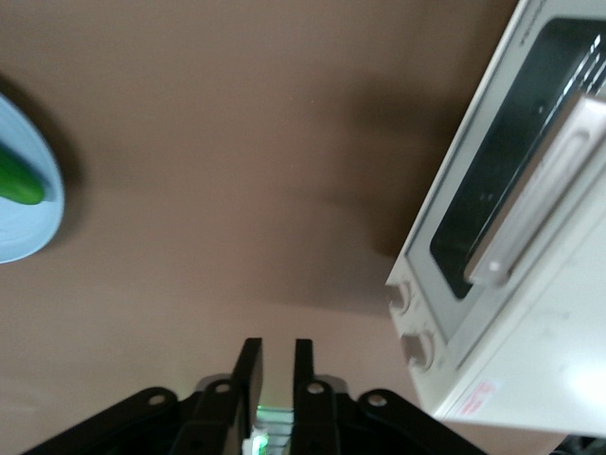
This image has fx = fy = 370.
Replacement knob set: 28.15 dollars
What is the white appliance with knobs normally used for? It is normally used for heating or cooking food.
Depth to the surface at <53, 281>, please. [metres] Round it. Reply in plain English. 0.46 m, roughly.
Depth reading at the oven door at pixel <492, 171>? [metres] Round it. Reply in plain English. It's roughly 0.37 m from the lens.
distance from the surface at <23, 242> to the oven door at pixel <492, 171>? [metres] Round it. Reply in plain English. That's roughly 0.51 m.
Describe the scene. A white oven-like appliance with a dark window, a handle and two knobs sits at the right on a plain brownish surface. A light blue plate holding a green item is partly visible at the left edge. The black jaws of a gripper reach in from the bottom, with a green glow between them.
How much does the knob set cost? The knob set costs 28.15 dollars.
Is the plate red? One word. No
